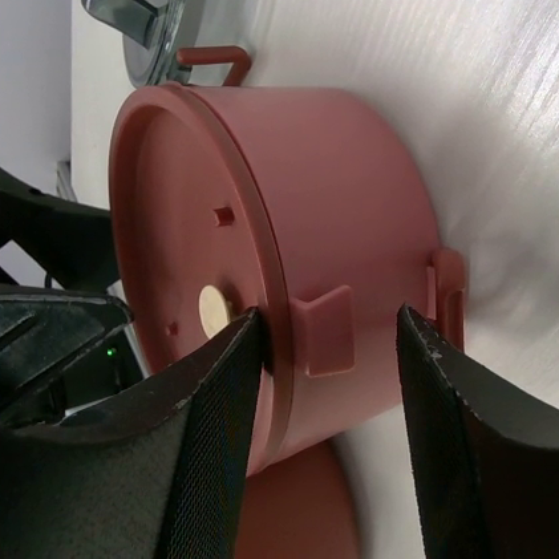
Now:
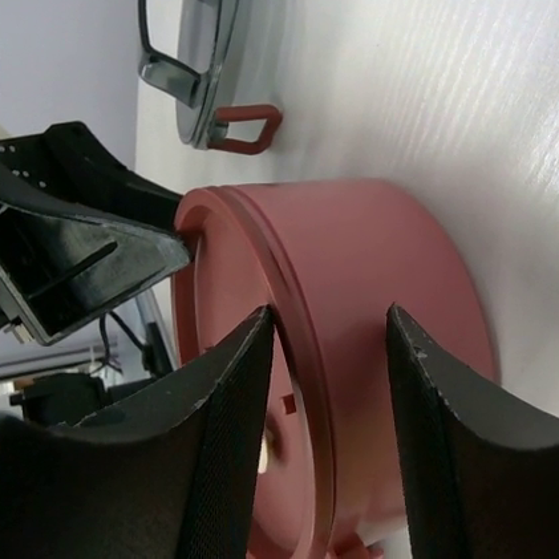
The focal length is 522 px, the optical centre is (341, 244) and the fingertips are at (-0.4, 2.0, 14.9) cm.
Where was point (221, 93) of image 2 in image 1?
[182, 32]
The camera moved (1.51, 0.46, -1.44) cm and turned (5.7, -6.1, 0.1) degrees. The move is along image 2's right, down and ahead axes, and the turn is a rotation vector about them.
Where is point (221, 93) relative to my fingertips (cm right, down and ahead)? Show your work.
Same point in image 1: (182, 32)
Lens distortion: small
With the camera's turn undone = (182, 32) rotated by (-5.7, 6.1, -0.1) degrees = (245, 95)
Disparity in x = 245 - 221 = 24 px
Pixels from centre = 245 - 341 = -96 px
Depth = (focal length * move right - pixels from centre * move ahead) / disparity = (522 * 1.51 - (-96) * (-1.44)) / 24 = (788.22 - 138.24) / 24 = 649.98 / 24 = 27.1 cm
Right of the camera = (x - centre x) * depth / focal length = (221 - 341) * 27.1 / 522 = -6.2 cm
Down from the camera = (y - centre y) * depth / focal length = (93 - 244) * 27.1 / 522 = -7.8 cm
From the fingertips = (right, down, depth) - fingertips = (-6.2, -7.8, 27.1) - (-0.4, 2.0, 14.9) = (-5.8, -9.8, 12.2) cm
Would closing now pinch that exact spot? no
